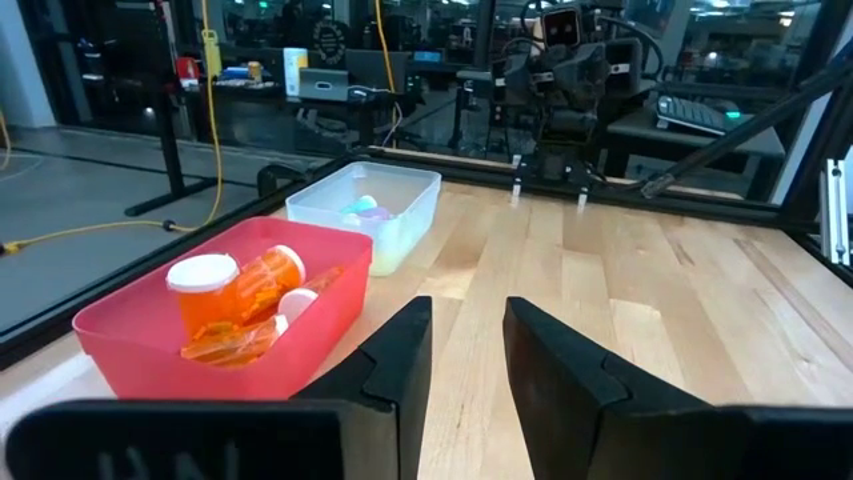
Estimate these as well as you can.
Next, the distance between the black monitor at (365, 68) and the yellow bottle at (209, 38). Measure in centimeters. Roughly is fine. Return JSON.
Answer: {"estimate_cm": 100}
